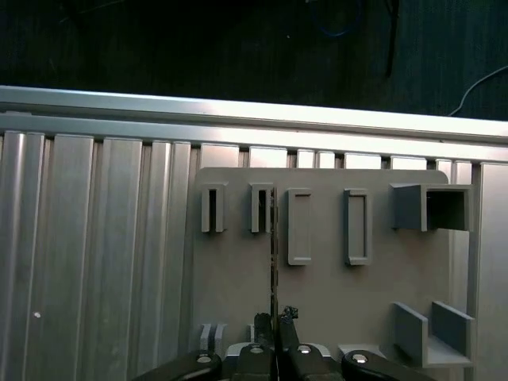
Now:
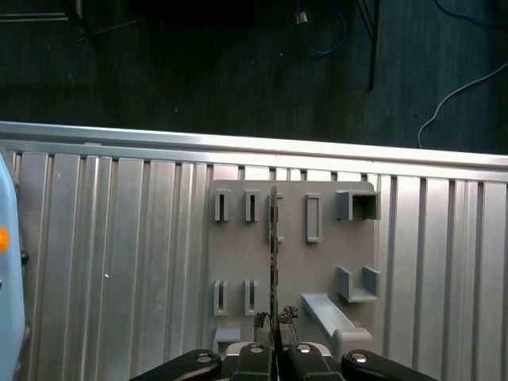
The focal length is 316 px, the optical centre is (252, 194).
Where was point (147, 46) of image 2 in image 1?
[137, 28]
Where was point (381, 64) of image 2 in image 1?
[400, 48]
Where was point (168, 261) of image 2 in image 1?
[131, 294]
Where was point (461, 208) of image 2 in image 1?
out of view
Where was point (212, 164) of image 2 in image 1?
[199, 144]
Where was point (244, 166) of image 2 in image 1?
[248, 146]
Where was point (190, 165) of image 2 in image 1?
[166, 145]
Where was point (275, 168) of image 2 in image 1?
[295, 150]
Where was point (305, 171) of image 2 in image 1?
[341, 154]
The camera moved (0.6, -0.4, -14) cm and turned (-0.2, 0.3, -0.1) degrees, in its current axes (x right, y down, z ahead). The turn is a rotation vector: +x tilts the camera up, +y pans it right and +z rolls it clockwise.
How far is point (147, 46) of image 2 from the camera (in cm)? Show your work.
Match in image 1: (137, 28)
Lens distortion: small
Corrected for the turn = (137, 28) rotated by (0.2, -0.3, 0.1) degrees = (135, 26)
Parallax in y = 26 - 46 = -20 px
Pixels from centre = 26 - 194 = -168 px
Depth = (focal length * move down - pixels from centre * move ahead) / parallax = (316 * (-0.4) - (-168) * (-14)) / (-20) = (-126.4 - 2352) / (-20) = -2478.4 / (-20) = 123.9 cm
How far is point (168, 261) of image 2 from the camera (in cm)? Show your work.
Match in image 1: (131, 294)
Lens distortion: small
Corrected for the turn = (131, 294) rotated by (0.2, -0.3, 0.1) degrees = (129, 293)
Parallax in x = 129 - 168 = -39 px
Pixels from centre = 129 - 252 = -123 px
Depth = (focal length * move right - pixels from centre * move ahead) / parallax = (316 * 0.6 - (-123) * (-14)) / (-39) = (189.6 - 1722) / (-39) = -1532.4 / (-39) = 39.3 cm
